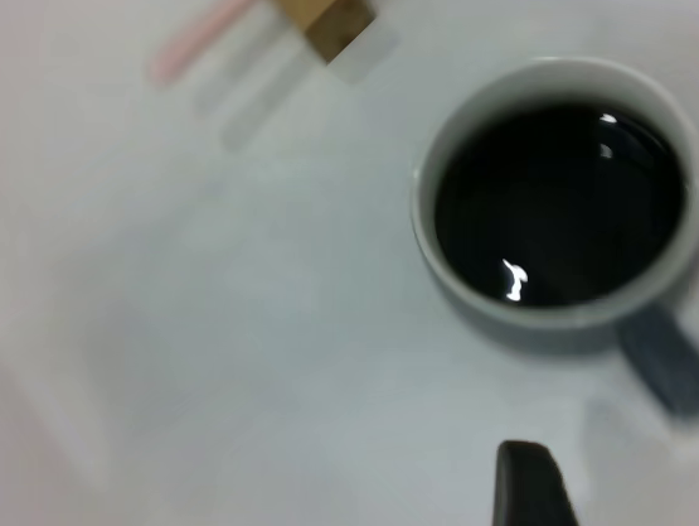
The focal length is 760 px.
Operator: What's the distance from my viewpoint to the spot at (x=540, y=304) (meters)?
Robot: 0.321 m
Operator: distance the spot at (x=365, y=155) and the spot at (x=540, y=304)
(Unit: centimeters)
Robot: 11.0 cm
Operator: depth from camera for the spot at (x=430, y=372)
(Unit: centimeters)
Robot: 33.2 cm
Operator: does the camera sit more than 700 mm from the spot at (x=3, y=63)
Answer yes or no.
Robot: no
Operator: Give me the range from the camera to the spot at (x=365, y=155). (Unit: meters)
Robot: 0.368 m
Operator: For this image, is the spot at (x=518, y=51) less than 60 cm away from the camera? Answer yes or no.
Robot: yes
